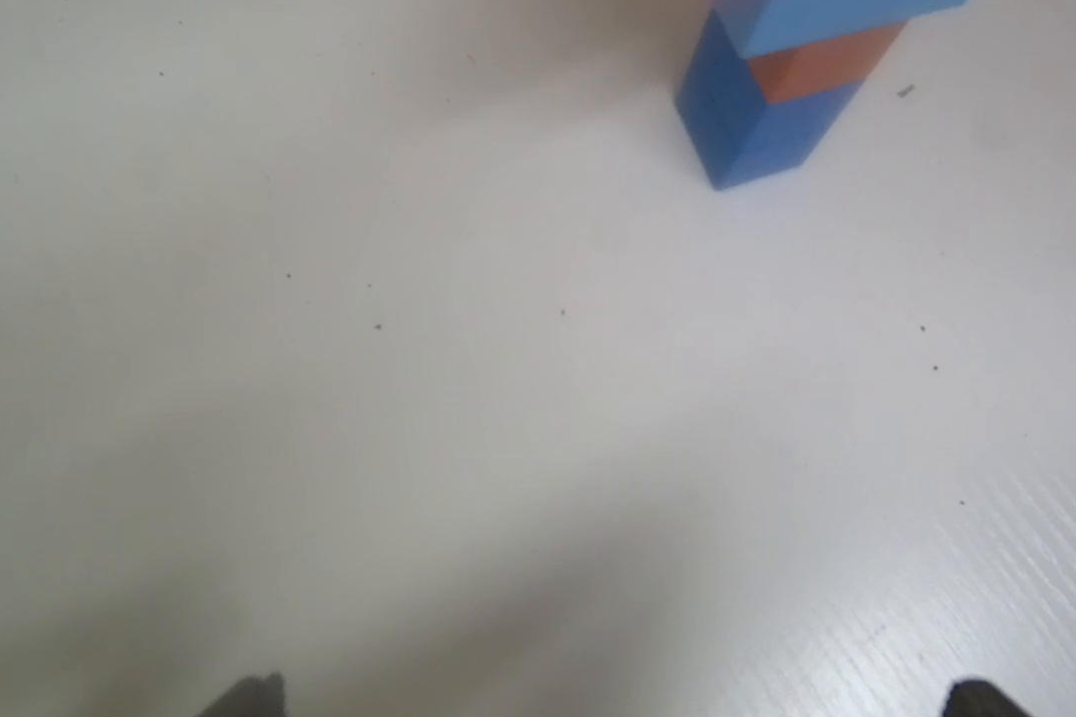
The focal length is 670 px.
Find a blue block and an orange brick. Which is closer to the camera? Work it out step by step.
Blue block: at (794, 12), depth ≈ 13.0 cm
Orange brick: at (834, 62), depth ≈ 15.8 cm
Compare the depths: 13.0 < 15.8
Closer to the camera: blue block
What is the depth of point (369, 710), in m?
0.137
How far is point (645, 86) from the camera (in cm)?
19.7
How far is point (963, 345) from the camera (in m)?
0.191
